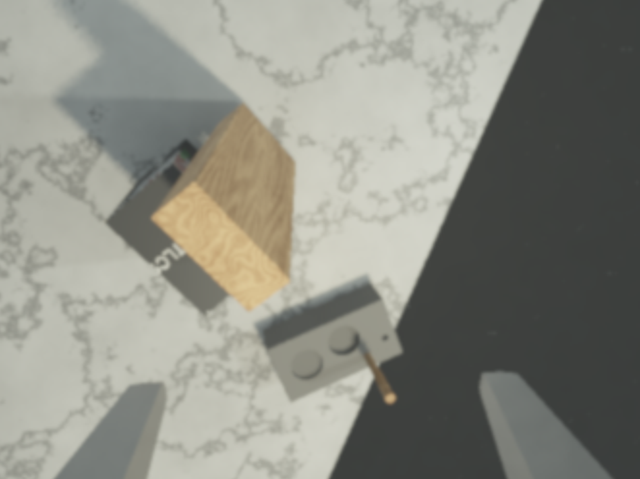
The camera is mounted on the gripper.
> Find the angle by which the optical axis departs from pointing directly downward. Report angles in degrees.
About 21 deg.
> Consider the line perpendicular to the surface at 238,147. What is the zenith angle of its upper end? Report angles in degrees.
About 78 deg.
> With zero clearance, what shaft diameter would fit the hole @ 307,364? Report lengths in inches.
About 1.0 inches.
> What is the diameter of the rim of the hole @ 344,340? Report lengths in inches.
About 1.0 inches.
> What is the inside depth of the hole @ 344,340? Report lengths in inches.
About 0.3 inches.
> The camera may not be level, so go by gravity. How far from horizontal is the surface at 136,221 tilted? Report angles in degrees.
About 0 deg.
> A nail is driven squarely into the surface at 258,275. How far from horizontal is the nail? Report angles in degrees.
About 78 deg.
